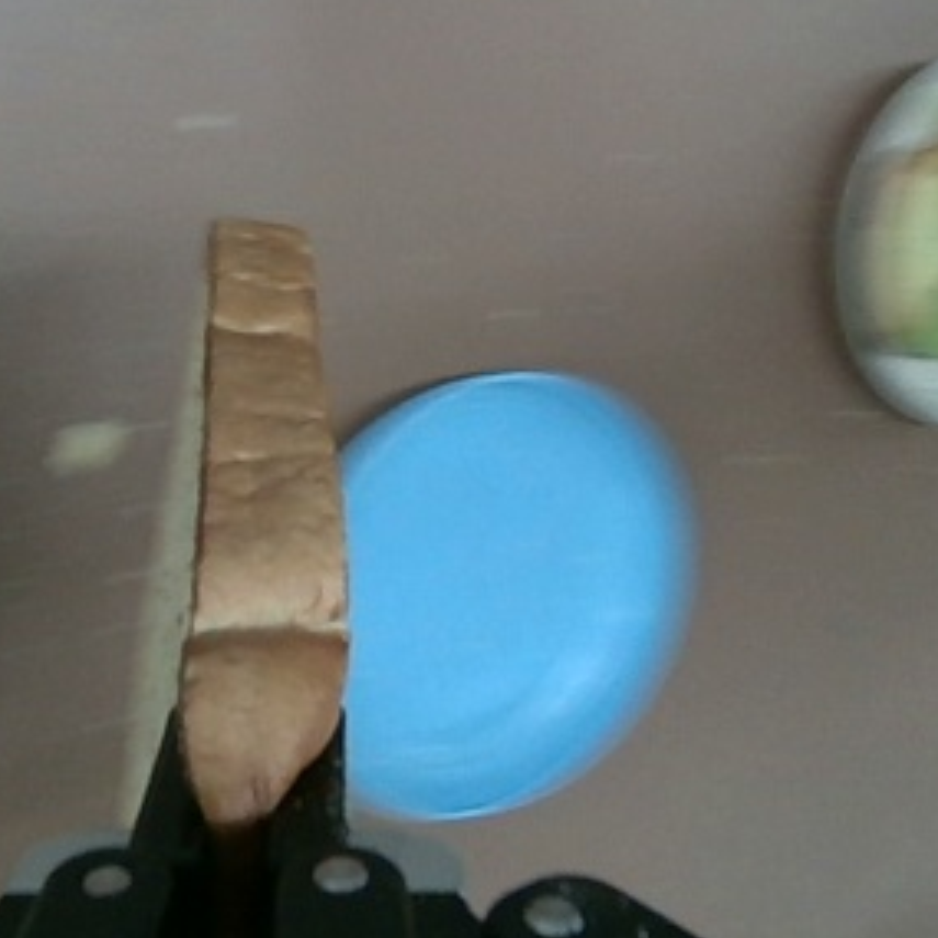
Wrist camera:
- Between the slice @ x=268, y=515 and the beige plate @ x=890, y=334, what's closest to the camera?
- The slice, it seems.
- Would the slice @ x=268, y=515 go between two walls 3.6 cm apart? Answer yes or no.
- Yes
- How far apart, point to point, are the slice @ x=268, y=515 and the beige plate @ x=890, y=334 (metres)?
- approx 0.553 m
